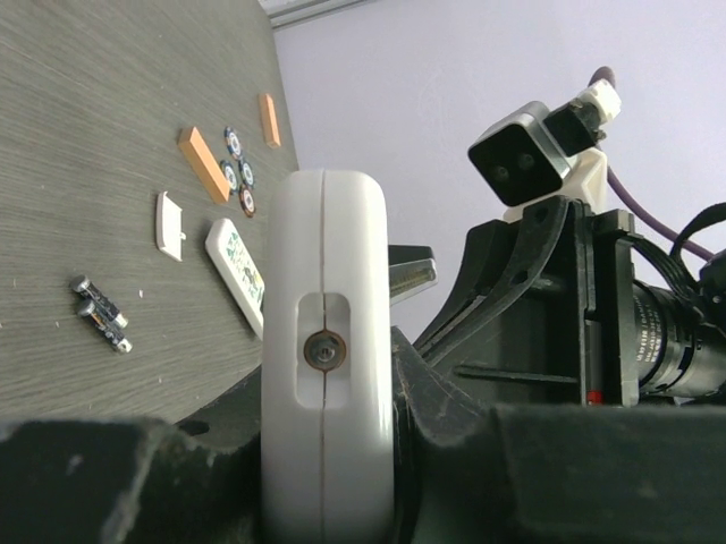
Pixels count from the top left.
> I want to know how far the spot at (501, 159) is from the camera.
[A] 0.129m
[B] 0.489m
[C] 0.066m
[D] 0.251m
D
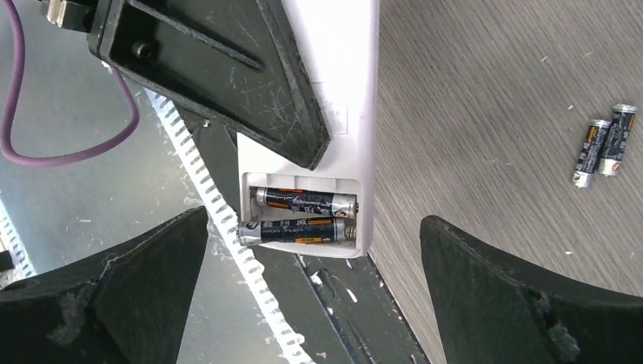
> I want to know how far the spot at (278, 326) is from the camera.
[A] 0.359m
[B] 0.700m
A
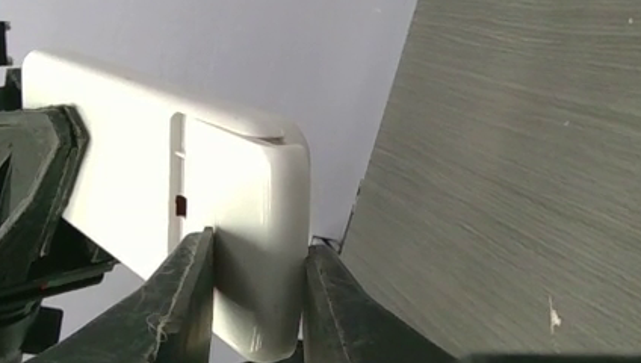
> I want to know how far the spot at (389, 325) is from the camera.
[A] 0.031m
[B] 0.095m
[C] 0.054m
B
